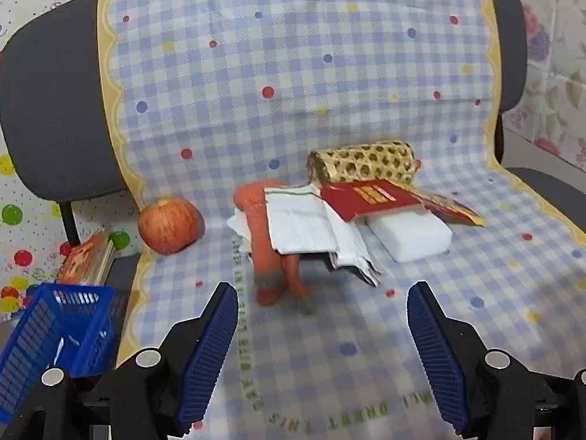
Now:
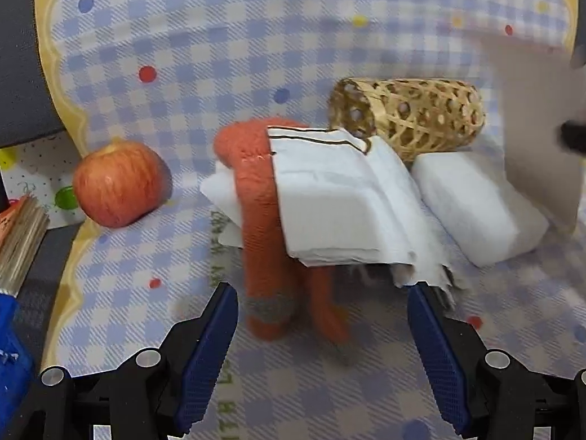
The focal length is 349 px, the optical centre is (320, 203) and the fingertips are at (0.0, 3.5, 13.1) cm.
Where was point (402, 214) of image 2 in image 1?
[338, 231]
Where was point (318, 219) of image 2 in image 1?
[290, 237]
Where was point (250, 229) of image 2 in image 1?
[255, 246]
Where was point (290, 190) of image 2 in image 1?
[275, 221]
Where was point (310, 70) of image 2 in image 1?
[291, 146]
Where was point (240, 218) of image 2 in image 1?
[250, 240]
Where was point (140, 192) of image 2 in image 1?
[186, 229]
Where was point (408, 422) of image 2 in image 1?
[343, 343]
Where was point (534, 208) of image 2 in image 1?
[445, 225]
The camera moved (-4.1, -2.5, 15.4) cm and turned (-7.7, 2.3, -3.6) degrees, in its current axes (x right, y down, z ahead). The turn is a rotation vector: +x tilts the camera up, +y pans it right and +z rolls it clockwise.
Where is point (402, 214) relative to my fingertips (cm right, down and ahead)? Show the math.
In image 1: (338, 231)
Lens distortion: small
Corrected for the turn = (338, 231) rotated by (7.7, -2.3, 3.6) degrees = (324, 185)
Shift in x = 324 - 402 = -78 px
Pixels from centre = 324 - 320 = 4 px
Depth = (focal length * move right - pixels from centre * move ahead) / shift = (349 * (-4.1) - 4 * 15.4) / (-78) = (-1430.9 - 61.6) / (-78) = -1492.5 / (-78) = 19.1 cm
Right of the camera = (x - centre x) * depth / focal length = (402 - 320) * 19.1 / 349 = 4.5 cm
Down from the camera = (y - centre y) * depth / focal length = (214 - 203) * 19.1 / 349 = 0.6 cm
Offset = (right, down, depth) - fingertips = (4.5, 0.6, 19.1) - (0.0, 3.5, 13.1) = (4.5, -2.9, 6.0) cm
Between the fingers? no
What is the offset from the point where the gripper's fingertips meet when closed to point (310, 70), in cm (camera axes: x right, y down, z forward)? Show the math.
In image 1: (291, 146)
Lens distortion: small
Corrected for the turn = (291, 146) rotated by (7.7, -2.3, 3.6) degrees = (281, 94)
Shift in x = 281 - 310 = -29 px
Pixels from centre = 281 - 320 = -39 px
Depth = (focal length * move right - pixels from centre * move ahead) / shift = (349 * (-4.1) - (-39) * 15.4) / (-29) = (-1430.9 - (-600.6)) / (-29) = -830.3 / (-29) = 28.6 cm
Right of the camera ~ -0.9 cm
Down from the camera ~ -11.5 cm
Offset = (right, down, depth) - fingertips = (-0.9, -11.5, 28.6) - (0.0, 3.5, 13.1) = (-0.9, -15.0, 15.5) cm
Between the fingers? no
